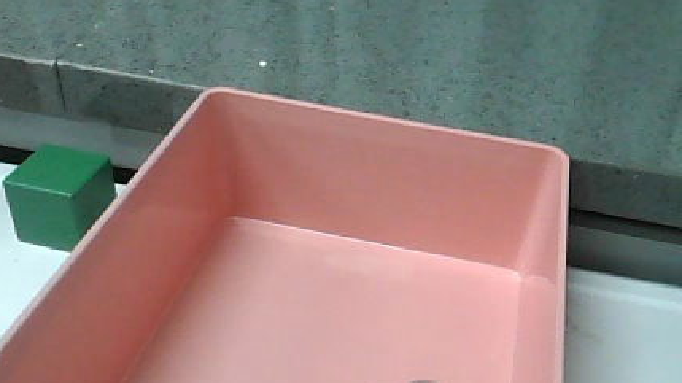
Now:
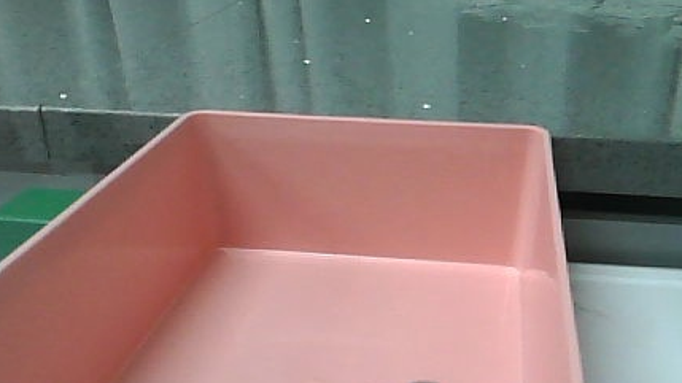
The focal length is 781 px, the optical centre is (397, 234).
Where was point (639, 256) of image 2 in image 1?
[639, 270]
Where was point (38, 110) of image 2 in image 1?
[54, 64]
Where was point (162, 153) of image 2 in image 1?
[181, 145]
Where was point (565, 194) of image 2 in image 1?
[577, 211]
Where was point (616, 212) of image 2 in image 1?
[624, 228]
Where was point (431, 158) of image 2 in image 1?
[449, 165]
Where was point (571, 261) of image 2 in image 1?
[573, 265]
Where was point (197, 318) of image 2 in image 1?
[207, 308]
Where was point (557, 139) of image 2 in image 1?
[576, 161]
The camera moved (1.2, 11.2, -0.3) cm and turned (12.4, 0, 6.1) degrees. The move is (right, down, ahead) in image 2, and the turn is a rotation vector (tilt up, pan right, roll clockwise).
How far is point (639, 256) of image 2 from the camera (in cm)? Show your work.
Match in image 1: (639, 270)
Lens distortion: small
Without the rotation = (639, 270) rotated by (-12.4, 0, -6.1) degrees = (658, 416)
Shift in y = 416 - 256 = 160 px
Pixels from centre = 416 - 234 = 182 px
Depth = (focal length × move down - pixels from centre × move ahead) / shift = (781 × 11.2 - 182 × (-0.3)) / 160 = (8747.2 - (-54.6)) / 160 = 8801.8 / 160 = 55.0 cm
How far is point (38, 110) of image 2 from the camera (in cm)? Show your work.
Match in image 1: (54, 64)
Lens distortion: small
Without the rotation = (54, 64) rotated by (-12.4, 0, -6.1) degrees = (53, 272)
Shift in y = 272 - 110 = 162 px
Pixels from centre = 272 - 234 = 38 px
Depth = (focal length × move down - pixels from centre × move ahead) / shift = (781 × 11.2 - 38 × (-0.3)) / 162 = (8747.2 - (-11.4)) / 162 = 8758.6 / 162 = 54.1 cm
